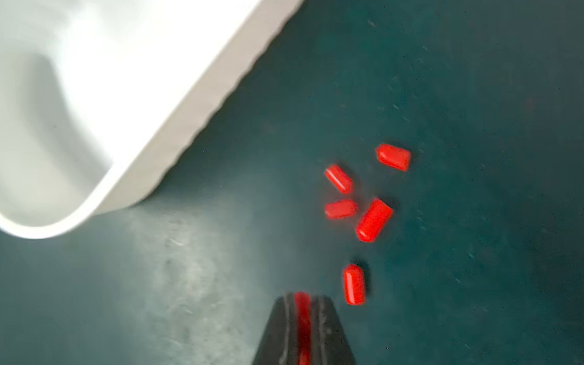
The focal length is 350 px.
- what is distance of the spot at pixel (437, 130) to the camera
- I'd say 21.6 cm.
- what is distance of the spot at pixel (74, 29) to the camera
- I'd say 25.8 cm.
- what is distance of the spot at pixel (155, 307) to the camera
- I'd say 24.7 cm.
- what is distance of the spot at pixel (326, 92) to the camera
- I'd say 22.9 cm.
